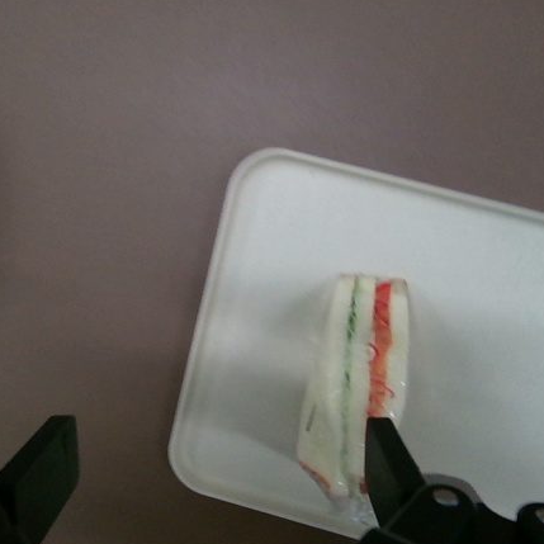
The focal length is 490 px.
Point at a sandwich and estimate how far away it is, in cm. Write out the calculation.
Location: (359, 379)
Edges: (331, 499), (382, 280)
Size in the image = √((382 - 331)² + (499 - 280)²) = 225 px
Real size ≈ 14.7 cm
Depth = focal length × real size / size in the image = 490 × 14.7 / 225 = 32.0 cm
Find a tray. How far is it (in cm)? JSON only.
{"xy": [538, 322], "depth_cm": 34.3}
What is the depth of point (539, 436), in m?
0.354
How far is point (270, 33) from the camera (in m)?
0.338
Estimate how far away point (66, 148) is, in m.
0.364
